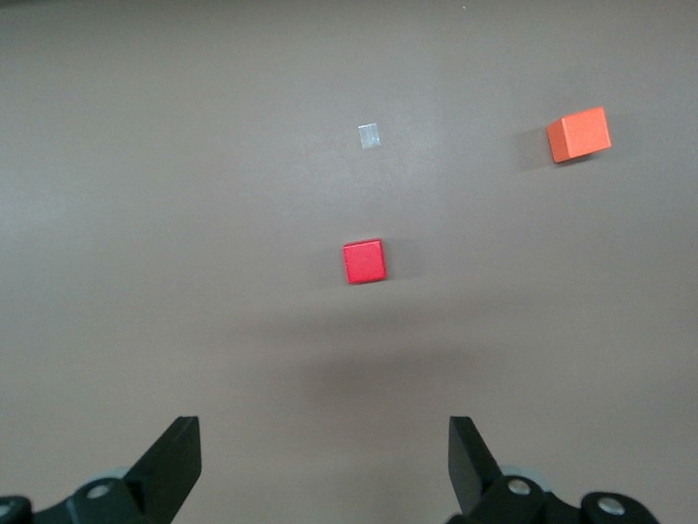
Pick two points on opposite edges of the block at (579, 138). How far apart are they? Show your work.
True span ≈ 5.1 cm
Edges: (573, 113), (584, 154)
Span in the image = √((584 - 573)² + (154 - 113)²) = 42 px
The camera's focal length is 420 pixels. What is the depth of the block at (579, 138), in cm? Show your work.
Distance from the camera = focal length × true span / span in the image = 420 × 5.1 / 42 = 51.0 cm
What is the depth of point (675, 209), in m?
0.538
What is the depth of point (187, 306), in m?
0.599
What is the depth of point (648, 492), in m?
0.582
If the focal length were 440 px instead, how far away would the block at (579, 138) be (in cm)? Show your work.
Distance from the camera = focal length × true span / span in the image = 440 × 5.1 / 42 = 53.4 cm
